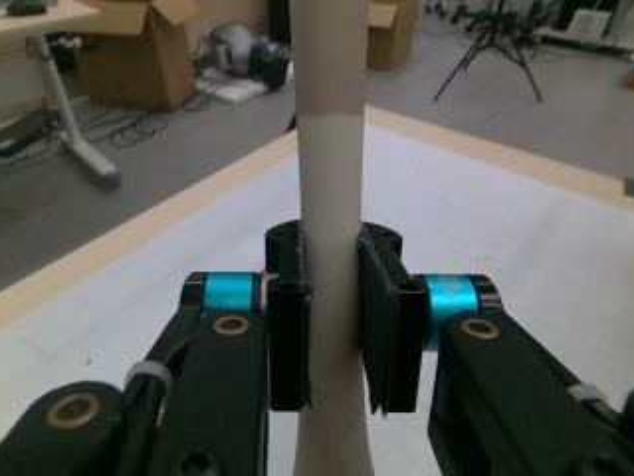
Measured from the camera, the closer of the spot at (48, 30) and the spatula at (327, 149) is the spatula at (327, 149).
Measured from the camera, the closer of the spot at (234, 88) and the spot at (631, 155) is the spot at (631, 155).
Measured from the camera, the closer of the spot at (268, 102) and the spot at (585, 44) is the spot at (268, 102).
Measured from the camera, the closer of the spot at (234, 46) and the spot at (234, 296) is the spot at (234, 296).
